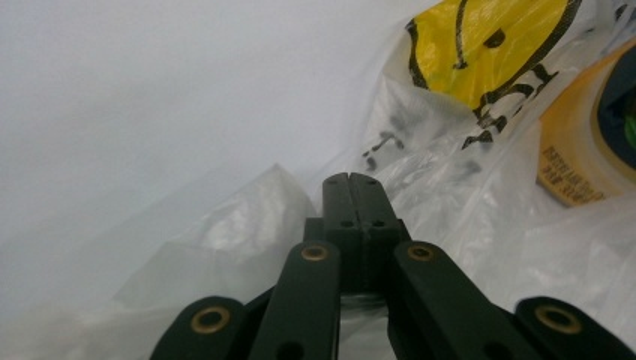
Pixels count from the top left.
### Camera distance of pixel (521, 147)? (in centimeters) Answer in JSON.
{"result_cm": 15.0}

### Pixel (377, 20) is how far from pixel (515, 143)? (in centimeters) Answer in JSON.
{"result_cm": 9.9}

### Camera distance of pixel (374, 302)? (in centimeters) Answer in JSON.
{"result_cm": 7.9}

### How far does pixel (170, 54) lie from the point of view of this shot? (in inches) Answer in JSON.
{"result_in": 5.4}

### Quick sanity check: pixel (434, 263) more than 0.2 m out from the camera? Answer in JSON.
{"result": false}

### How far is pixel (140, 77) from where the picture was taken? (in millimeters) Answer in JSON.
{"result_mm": 127}

